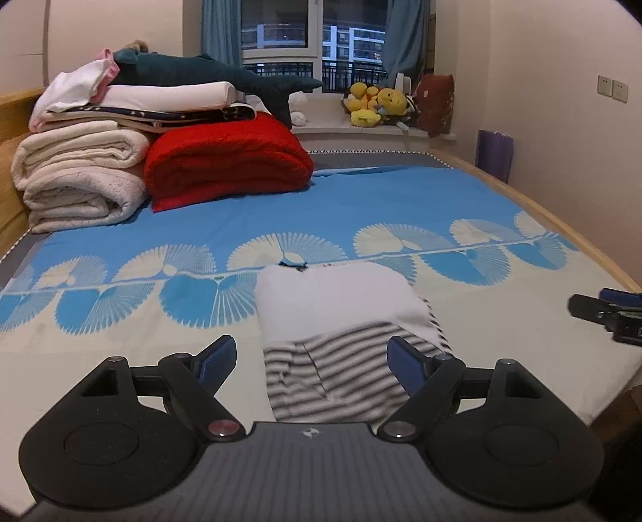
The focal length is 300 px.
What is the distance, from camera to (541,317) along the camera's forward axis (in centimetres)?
50.3

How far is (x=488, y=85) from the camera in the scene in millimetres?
1310

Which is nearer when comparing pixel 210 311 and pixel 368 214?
pixel 210 311

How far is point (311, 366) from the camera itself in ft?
1.229

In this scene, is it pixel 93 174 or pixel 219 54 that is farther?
pixel 219 54

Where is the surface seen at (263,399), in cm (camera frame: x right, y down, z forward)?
(-7.3, 18.4, 38.8)

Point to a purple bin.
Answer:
(494, 150)

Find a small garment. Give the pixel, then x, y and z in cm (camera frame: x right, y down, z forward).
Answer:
(341,317), at (3.6, 7.2, 42.6)

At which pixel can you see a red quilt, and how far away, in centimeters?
[228,164], 88.7 centimeters

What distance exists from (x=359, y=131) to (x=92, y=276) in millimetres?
1344

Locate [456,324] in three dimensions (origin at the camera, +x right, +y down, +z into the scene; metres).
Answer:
(0.261, 0.106, 0.509)

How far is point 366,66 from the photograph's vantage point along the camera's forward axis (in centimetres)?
193.7

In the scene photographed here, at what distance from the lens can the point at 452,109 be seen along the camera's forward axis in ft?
4.660

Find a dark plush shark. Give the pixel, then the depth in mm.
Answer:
(208, 72), 883 mm

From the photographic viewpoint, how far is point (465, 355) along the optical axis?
0.444m

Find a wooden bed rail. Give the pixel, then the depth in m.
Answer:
[561,225], 0.806 m

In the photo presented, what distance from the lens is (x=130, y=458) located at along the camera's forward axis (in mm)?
43

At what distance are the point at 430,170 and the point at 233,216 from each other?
924 mm

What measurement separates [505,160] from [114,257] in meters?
1.766

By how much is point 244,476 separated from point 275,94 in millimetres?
1168

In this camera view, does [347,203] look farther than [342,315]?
Yes

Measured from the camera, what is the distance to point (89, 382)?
7.0cm
